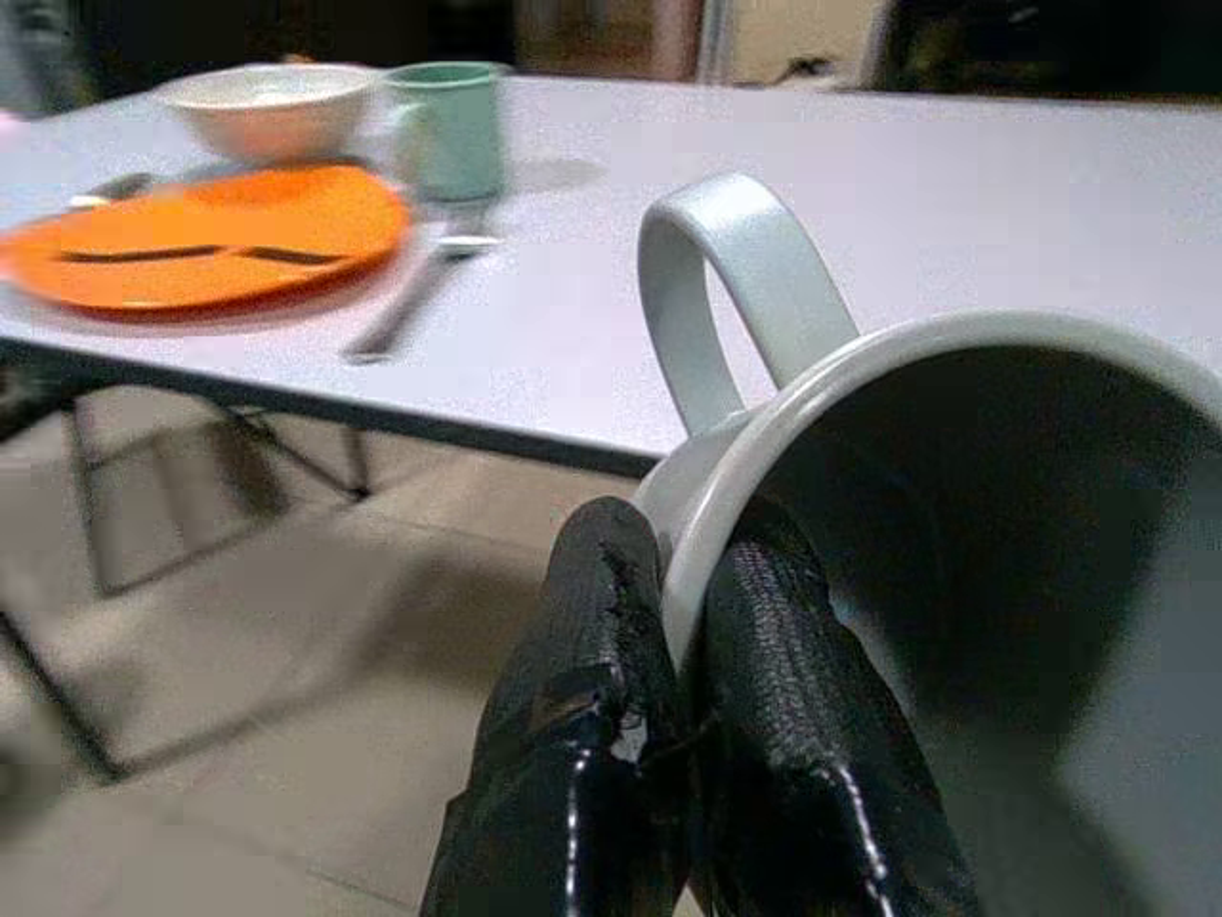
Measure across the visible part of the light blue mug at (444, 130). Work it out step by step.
True size: about 6.7 cm
Edge pixels: (395, 131), (502, 129)
Size in the image = sqrt((502 - 395)^2 + (131 - 129)^2) = 107 px
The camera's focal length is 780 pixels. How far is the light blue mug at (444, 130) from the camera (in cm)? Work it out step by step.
Depth = focal length * true size / size in the image = 780 * 6.7 / 107 = 48.8 cm
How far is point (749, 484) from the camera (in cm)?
7.6
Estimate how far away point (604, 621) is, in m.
0.064
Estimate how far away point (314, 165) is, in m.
0.554
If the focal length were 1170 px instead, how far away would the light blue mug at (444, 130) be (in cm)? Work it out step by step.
Depth = focal length * true size / size in the image = 1170 * 6.7 / 107 = 73.3 cm
